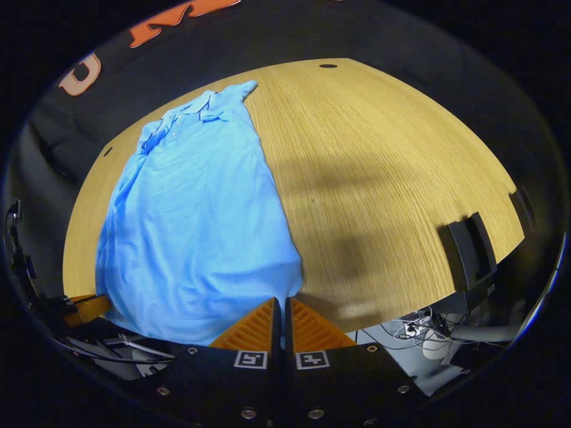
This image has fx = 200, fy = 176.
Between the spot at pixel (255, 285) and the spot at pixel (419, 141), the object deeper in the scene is the spot at pixel (419, 141).
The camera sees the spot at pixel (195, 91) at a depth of 463 mm.
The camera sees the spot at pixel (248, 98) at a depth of 318 mm.
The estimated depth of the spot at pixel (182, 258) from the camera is 171 mm.
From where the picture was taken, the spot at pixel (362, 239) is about 152 mm away.
